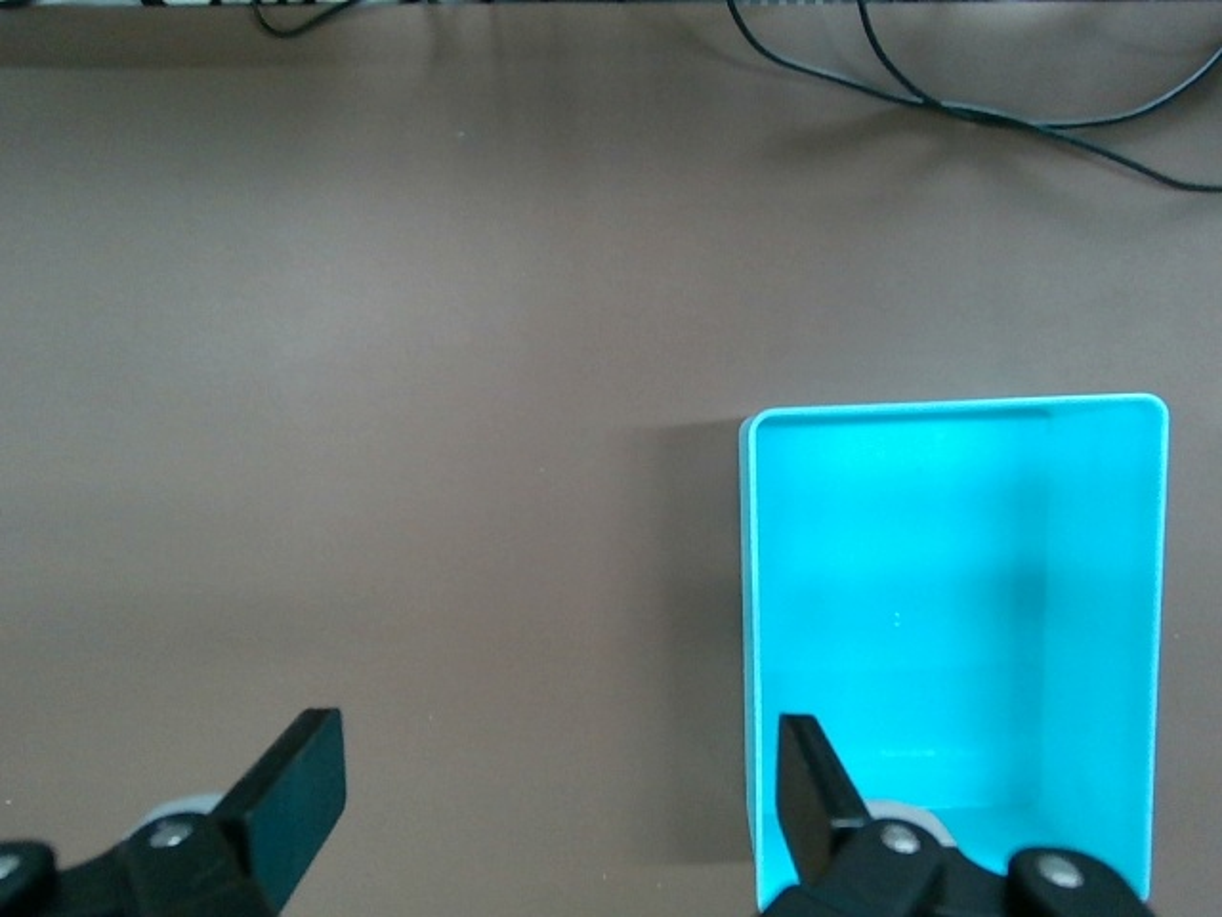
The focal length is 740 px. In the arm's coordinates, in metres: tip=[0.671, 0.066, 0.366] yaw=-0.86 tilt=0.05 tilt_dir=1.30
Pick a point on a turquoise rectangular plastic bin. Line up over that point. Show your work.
Turquoise rectangular plastic bin: pixel (951, 562)
Going straight down, the gripper lands at: (609, 505)
Gap right in the image ≈ 0.246 m
Gap up in the image ≈ -0.045 m
Image right, in the arm's axes = (cos(yaw), sin(yaw)) = (cos(-0.86), sin(-0.86)) = (0.652, -0.758)
Image up, in the arm's axes = (-sin(yaw), cos(yaw)) = (0.758, 0.652)
Move = gap right × image right + gap up × image up = 0.246 × (0.652, -0.758) + (-0.045) × (0.758, 0.652) = (0.126, -0.216) m
Target = tip + move = (0.671, 0.066) + (0.126, -0.216) = (0.797, -0.150) m
Distance to move = √(0.126² + (-0.216)²) = 0.250 m
Already lined up (within 0.02 m)? 0.250 ≥ 0.02, so no
